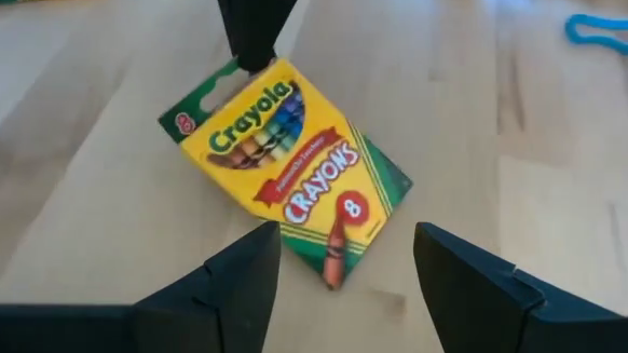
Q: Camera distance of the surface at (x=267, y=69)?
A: 6.9 inches from the camera.
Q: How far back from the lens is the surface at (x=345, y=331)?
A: Close to 6.4 inches.
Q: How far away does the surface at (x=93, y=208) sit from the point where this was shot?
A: About 7.0 inches.
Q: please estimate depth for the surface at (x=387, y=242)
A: Estimated at 7.2 inches.
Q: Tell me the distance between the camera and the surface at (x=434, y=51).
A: Depth: 9.7 inches.
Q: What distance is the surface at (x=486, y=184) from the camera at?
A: 8.0 inches or so.
